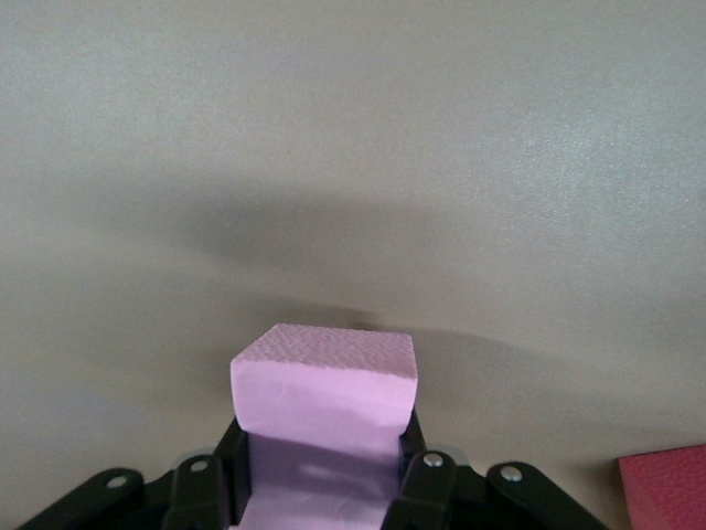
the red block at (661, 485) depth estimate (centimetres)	20.1
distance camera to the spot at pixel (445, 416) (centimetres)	23.1
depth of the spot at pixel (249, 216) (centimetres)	23.0
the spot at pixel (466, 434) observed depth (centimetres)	23.0
